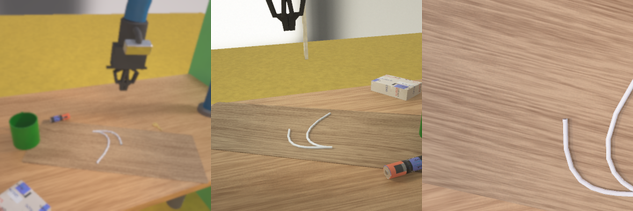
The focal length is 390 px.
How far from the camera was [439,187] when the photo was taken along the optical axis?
387 mm

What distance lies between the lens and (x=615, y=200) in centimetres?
36.2

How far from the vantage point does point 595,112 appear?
34.9 centimetres

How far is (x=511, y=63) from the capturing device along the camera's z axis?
0.352 meters

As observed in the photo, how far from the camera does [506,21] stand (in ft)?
1.135

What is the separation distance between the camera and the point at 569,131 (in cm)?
35.6
